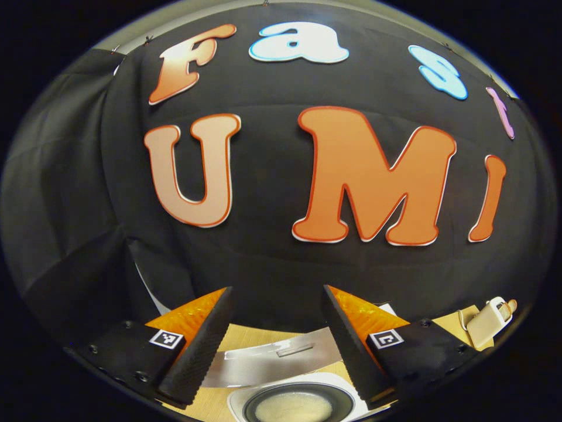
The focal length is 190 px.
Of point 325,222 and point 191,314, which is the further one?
point 325,222

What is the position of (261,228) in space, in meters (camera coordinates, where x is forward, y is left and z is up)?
(0.426, 0.044, -0.047)

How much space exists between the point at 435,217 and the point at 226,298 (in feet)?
1.483

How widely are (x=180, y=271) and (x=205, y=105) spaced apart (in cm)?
68.8

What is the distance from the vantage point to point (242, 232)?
44.3cm

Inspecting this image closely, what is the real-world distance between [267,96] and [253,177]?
204 mm

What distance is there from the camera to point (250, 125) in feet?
1.144

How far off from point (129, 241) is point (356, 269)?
30.98 inches

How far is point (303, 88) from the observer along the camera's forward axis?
305 mm

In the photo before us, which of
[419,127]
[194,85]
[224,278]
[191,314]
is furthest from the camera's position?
[224,278]

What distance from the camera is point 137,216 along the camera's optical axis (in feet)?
1.762

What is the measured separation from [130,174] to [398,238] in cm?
82.4

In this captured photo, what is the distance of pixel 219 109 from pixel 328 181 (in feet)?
0.987

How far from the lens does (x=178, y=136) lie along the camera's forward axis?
391 millimetres

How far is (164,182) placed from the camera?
0.455 m

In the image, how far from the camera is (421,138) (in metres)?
0.277

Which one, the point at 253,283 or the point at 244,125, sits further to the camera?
the point at 253,283

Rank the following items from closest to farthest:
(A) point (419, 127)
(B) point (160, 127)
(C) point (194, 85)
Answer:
(A) point (419, 127) < (C) point (194, 85) < (B) point (160, 127)

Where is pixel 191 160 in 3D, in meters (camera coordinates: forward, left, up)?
(0.409, 0.218, 0.141)

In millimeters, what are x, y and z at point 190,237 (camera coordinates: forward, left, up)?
(506, 269, -90)

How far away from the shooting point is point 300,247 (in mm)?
419

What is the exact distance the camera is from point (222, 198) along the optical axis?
0.422 meters
